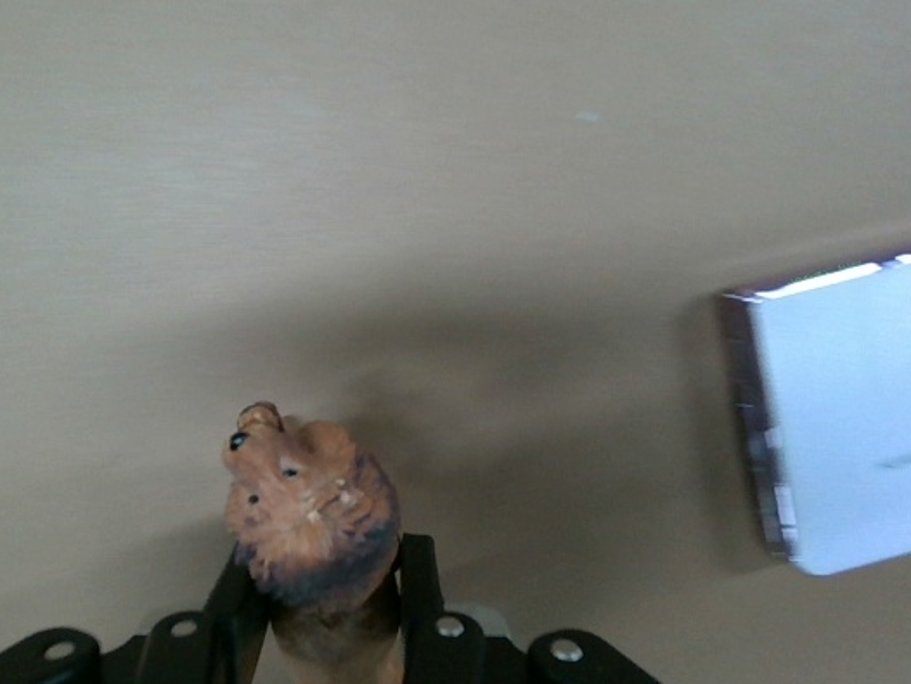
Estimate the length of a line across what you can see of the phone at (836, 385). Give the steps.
Physical span ~ 9.0 cm
Edges: (819, 270), (863, 563)
Span in pixels = sqrt((863 - 819)**2 + (563 - 270)**2) = 296 px
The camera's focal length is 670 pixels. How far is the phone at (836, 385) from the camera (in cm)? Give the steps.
Depth = focal length * physical span / span in pixels = 670 * 9.0 / 296 = 20.4 cm
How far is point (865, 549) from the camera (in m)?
0.203
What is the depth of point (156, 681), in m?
0.099
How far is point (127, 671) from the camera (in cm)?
11.3
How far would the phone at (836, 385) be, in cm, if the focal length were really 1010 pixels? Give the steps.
Depth = focal length * physical span / span in pixels = 1010 * 9.0 / 296 = 30.7 cm
